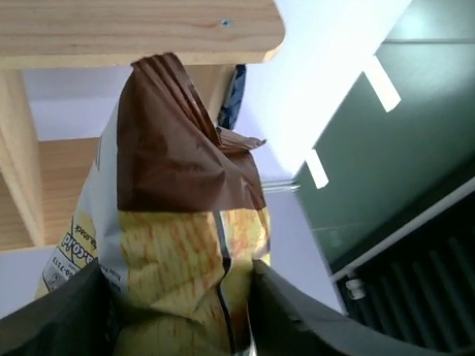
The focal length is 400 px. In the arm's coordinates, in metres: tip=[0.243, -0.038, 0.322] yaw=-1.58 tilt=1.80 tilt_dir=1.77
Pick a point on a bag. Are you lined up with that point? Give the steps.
Bag: at (170, 214)
Going straight down, the gripper lands at: (62, 277)
Gap right in the picture ≈ 0.022 m
Gap up in the picture ≈ -0.041 m, after correcting for the viewing angle (in raw pixels, the point is above the landing spot)
Picture right, in the arm's axes = (cos(yaw), sin(yaw)) = (cos(-1.58), sin(-1.58)) = (-0.009, -1.000)
Picture up, in the arm's axes = (-sin(yaw), cos(yaw)) = (1.000, -0.009)
Move = gap right × picture right + gap up × picture up = 0.022 × (-0.009, -1.000) + (-0.041) × (1.000, -0.009) = (-0.041, -0.022) m
Target = tip + move = (0.243, -0.038) + (-0.041, -0.022) = (0.202, -0.060) m
Length of the move = √((-0.041)² + (-0.022)²) = 0.047 m
Lined up (within 0.02 m)? 0.047 ≥ 0.02, so no
